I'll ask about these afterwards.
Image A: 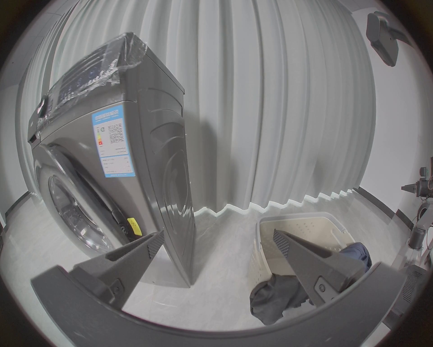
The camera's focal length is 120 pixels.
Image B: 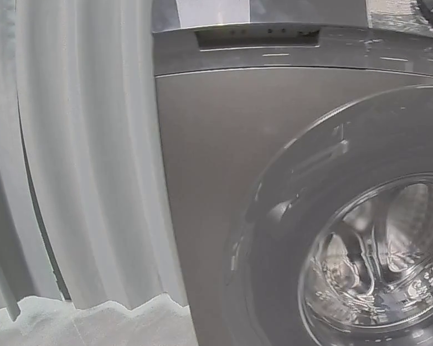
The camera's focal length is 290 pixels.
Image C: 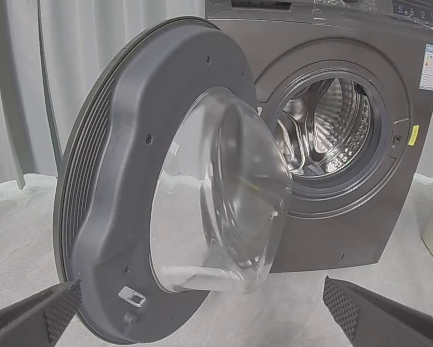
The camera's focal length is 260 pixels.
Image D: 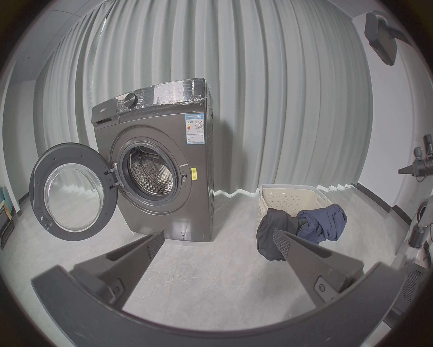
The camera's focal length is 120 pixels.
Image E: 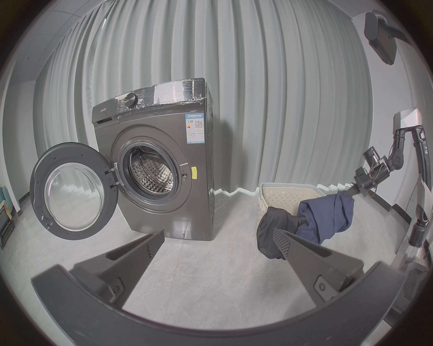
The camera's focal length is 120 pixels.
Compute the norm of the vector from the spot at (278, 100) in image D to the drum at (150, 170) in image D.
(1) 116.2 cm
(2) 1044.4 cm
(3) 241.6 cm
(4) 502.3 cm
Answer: (1) 116.2 cm
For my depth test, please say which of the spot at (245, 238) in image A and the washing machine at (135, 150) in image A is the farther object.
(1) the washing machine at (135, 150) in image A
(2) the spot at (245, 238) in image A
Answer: (2) the spot at (245, 238) in image A
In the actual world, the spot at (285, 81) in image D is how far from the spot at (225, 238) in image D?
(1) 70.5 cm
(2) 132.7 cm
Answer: (2) 132.7 cm
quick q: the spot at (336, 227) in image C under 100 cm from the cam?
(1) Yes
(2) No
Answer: (1) Yes
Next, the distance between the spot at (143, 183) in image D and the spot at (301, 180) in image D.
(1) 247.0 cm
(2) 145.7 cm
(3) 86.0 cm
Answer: (2) 145.7 cm
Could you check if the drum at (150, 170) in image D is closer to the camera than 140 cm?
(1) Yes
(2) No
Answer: (1) Yes
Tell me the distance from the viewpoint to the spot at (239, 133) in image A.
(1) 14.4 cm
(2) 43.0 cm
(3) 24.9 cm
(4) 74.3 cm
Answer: (4) 74.3 cm
